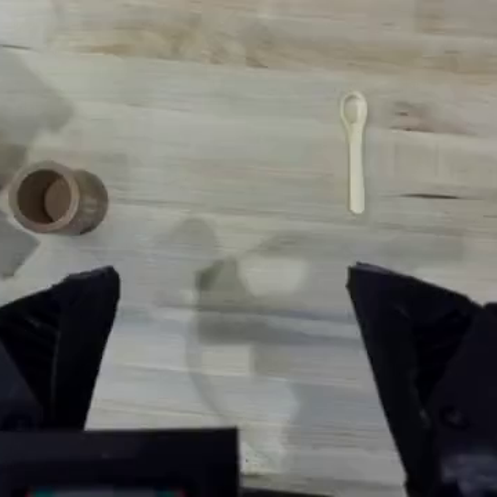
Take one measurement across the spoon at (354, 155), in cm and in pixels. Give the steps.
Actual span ≈ 11.2 cm
Edge pixels: (354, 91), (354, 213)
Apparent span = 213 - 91 = 122 px
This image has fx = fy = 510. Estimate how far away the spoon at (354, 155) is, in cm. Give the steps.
Distance from the camera = focal length * actual span / apparent span = 510 * 11.2 / 122 = 46.8 cm
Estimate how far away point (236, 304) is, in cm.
45.9
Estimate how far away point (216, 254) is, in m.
0.460
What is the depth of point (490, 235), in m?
0.460
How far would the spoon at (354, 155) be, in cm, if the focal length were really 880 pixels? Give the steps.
Distance from the camera = focal length * actual span / apparent span = 880 * 11.2 / 122 = 80.8 cm
